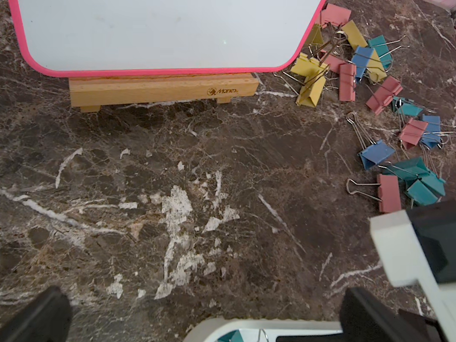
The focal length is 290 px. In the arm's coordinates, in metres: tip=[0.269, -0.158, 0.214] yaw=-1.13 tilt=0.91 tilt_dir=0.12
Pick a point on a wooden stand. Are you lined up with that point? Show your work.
Wooden stand: pixel (93, 92)
Spot straight below the gripper: (126, 275)
Offset right in the picture ~ -0.049 m
Offset up in the picture ~ 0.139 m
Picture right, in the arm's axes = (cos(yaw), sin(yaw)) = (cos(-1.13), sin(-1.13)) = (0.427, -0.904)
Picture up, in the arm's axes = (-sin(yaw), cos(yaw)) = (0.904, 0.427)
Move = offset right * picture right + offset up * picture up = -0.049 * (0.427, -0.904) + 0.139 * (0.904, 0.427) = (0.105, 0.104) m
New position = tip + move = (0.269, -0.158) + (0.105, 0.104) = (0.374, -0.054) m
Distance to move = sqrt(0.105**2 + 0.104**2) = 0.148 m
Lined up (within 0.02 m)? 0.148 >= 0.02, so no
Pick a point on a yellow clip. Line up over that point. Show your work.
Yellow clip: pixel (313, 88)
Spot straight below the gripper: (126, 275)
Offset right in the picture ~ 0.225 m
Offset up in the picture ~ 0.216 m
Picture right, in the arm's axes = (cos(yaw), sin(yaw)) = (cos(-1.13), sin(-1.13)) = (0.427, -0.904)
Picture up, in the arm's axes = (-sin(yaw), cos(yaw)) = (0.904, 0.427)
Move = offset right * picture right + offset up * picture up = 0.225 * (0.427, -0.904) + 0.216 * (0.904, 0.427) = (0.291, -0.111) m
New position = tip + move = (0.269, -0.158) + (0.291, -0.111) = (0.560, -0.269) m
Distance to move = sqrt(0.291**2 + (-0.111)**2) = 0.311 m
Lined up before the move (within 0.02 m)? 0.311 >= 0.02, so no
